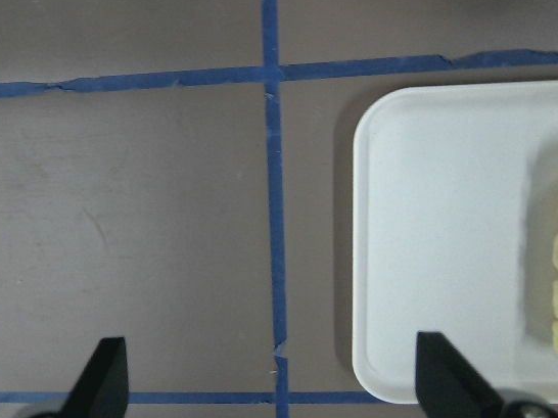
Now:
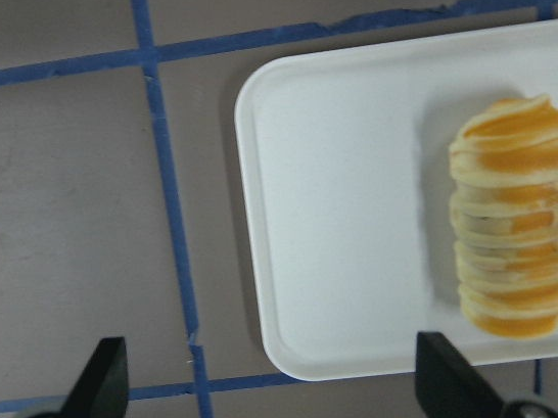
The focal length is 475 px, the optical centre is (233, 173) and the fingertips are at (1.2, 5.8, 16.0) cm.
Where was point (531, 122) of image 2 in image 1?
out of view
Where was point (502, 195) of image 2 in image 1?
out of view
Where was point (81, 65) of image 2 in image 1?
[204, 78]
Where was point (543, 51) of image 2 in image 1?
out of view
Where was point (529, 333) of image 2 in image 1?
out of view
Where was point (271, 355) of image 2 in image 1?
[357, 372]
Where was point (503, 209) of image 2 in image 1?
out of view
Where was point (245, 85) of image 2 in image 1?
[368, 111]
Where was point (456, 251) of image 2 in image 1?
[554, 290]
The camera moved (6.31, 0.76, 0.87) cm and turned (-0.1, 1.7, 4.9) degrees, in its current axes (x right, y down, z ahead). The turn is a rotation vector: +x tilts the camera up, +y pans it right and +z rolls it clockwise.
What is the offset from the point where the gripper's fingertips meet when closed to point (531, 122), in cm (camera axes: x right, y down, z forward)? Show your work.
Same point in image 1: out of view, so can't triangulate
Depth by eye ≈ 26.0 cm
Right of the camera = (x - centre x) × depth / focal length = (531 - 233) × 26.0 / 475 = 16.3 cm
Down from the camera = (y - centre y) × depth / focal length = (122 - 173) × 26.0 / 475 = -2.8 cm
Offset = (right, down, depth) - fingertips = (16.3, -2.8, 26.0) - (1.2, 5.8, 16.0) = (15.1, -8.6, 10.0) cm
Is that point where the fingertips would close? no
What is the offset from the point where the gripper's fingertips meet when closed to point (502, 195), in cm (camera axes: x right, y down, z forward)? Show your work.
Same point in image 1: out of view, so can't triangulate
Depth by eye ≈ 26.5 cm
Right of the camera = (x - centre x) × depth / focal length = (502 - 233) × 26.5 / 475 = 15.0 cm
Down from the camera = (y - centre y) × depth / focal length = (195 - 173) × 26.5 / 475 = 1.2 cm
Offset = (right, down, depth) - fingertips = (15.0, 1.2, 26.5) - (1.2, 5.8, 16.0) = (13.8, -4.6, 10.5) cm
Is that point where the fingertips would close? no
